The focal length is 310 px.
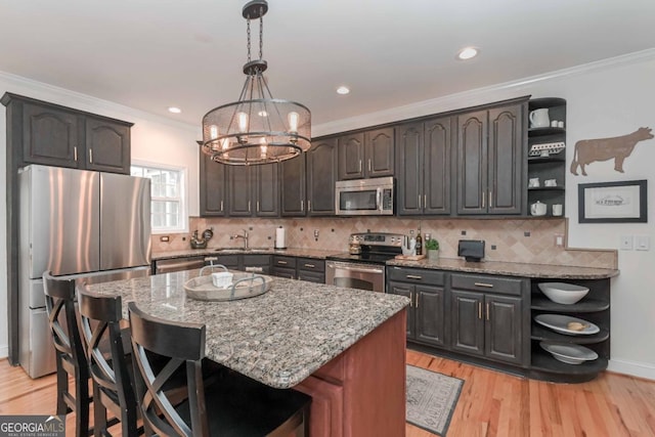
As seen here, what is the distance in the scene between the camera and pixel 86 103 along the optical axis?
3512mm

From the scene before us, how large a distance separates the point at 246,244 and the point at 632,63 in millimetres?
4804

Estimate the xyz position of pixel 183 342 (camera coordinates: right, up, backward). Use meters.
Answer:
(-0.40, -0.34, -0.87)

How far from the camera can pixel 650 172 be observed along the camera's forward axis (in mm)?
2629

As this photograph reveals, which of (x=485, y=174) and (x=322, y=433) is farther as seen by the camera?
(x=485, y=174)

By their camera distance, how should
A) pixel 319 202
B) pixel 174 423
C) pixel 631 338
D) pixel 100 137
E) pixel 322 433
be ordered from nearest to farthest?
1. pixel 174 423
2. pixel 322 433
3. pixel 631 338
4. pixel 100 137
5. pixel 319 202

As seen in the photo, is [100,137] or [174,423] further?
[100,137]

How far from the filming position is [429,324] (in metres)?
3.11

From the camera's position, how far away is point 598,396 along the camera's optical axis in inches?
94.3

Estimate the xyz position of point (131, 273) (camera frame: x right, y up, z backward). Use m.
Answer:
(-2.00, -0.56, -3.21)

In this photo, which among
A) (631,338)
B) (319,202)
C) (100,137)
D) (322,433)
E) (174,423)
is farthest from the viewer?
(319,202)

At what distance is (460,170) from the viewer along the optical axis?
324 centimetres

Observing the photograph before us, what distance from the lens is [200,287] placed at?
1.82m

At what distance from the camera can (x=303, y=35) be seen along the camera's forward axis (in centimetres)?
234

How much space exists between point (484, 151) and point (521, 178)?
0.42 meters

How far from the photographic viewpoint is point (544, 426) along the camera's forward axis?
2051 millimetres

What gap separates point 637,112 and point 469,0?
1.94 meters

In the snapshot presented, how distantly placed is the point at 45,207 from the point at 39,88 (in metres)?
1.37

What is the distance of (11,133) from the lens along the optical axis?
2758 mm

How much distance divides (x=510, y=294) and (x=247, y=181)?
3.60 meters

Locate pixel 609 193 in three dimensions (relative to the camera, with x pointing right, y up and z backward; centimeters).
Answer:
(249, 22, -277)

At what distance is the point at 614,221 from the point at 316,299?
2.79m

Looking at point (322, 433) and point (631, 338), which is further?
point (631, 338)
